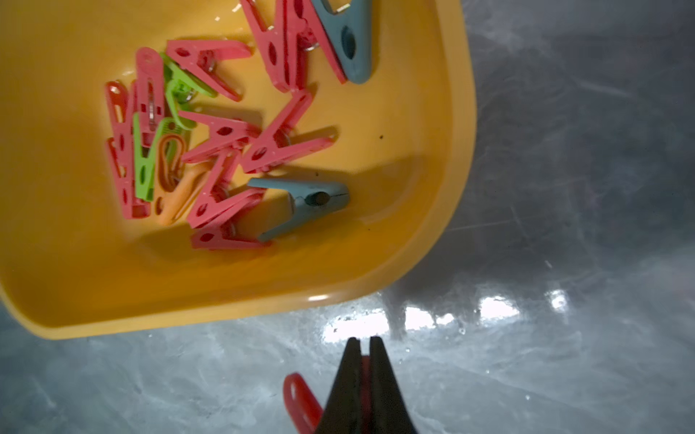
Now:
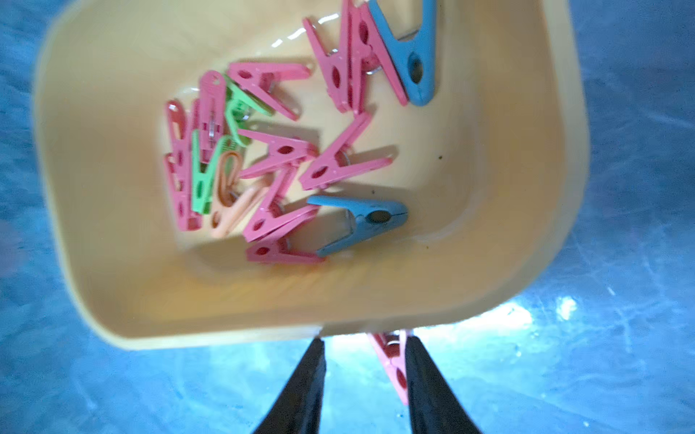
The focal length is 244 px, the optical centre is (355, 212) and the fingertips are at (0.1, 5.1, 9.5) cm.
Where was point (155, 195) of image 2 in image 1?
[99, 182]
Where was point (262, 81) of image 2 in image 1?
[201, 60]
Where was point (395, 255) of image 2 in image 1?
[337, 237]
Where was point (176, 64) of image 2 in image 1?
[114, 43]
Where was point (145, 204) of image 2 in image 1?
[85, 192]
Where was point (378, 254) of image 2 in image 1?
[322, 237]
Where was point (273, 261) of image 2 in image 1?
[217, 247]
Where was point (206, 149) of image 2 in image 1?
[146, 133]
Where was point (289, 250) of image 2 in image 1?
[234, 236]
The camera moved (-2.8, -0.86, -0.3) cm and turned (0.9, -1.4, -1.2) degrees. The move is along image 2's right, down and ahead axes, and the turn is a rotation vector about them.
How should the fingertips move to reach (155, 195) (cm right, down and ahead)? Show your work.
Match in image 1: (99, 182)
Lens distortion: small
Corrected for the turn = (99, 182) rotated by (-0.9, 1.4, 1.2) degrees = (112, 181)
Shift in x = 112 - 155 = -43 px
Pixels from centre = 112 - 355 = -243 px
Depth = (focal length * move right - pixels from centre * move ahead) / shift = (244 * (-2.8) - (-243) * (-0.3)) / (-43) = (-683.2 - 72.9) / (-43) = -756.1 / (-43) = 17.6 cm
Right of the camera ≈ -14.6 cm
Down from the camera ≈ -1.2 cm
Offset = (right, down, depth) - fingertips = (-14.6, -1.2, 17.6) - (0.1, 5.1, 9.5) = (-14.7, -6.3, 8.1) cm
Would closing now pinch that exact spot? no
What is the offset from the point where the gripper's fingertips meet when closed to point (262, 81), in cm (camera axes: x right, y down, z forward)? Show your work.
Match in image 1: (201, 60)
Lens distortion: small
Corrected for the turn = (201, 60) rotated by (-0.9, 1.4, 1.2) degrees = (214, 64)
Shift in x = 214 - 262 = -48 px
Pixels from centre = 214 - 355 = -141 px
Depth = (focal length * move right - pixels from centre * move ahead) / shift = (244 * (-2.8) - (-141) * (-0.3)) / (-48) = (-683.2 - 42.3) / (-48) = -725.5 / (-48) = 15.1 cm
Right of the camera ≈ -5.8 cm
Down from the camera ≈ -7.6 cm
Offset = (right, down, depth) - fingertips = (-5.8, -7.6, 15.1) - (0.1, 5.1, 9.5) = (-5.9, -12.7, 5.6) cm
Would closing now pinch that exact spot? no
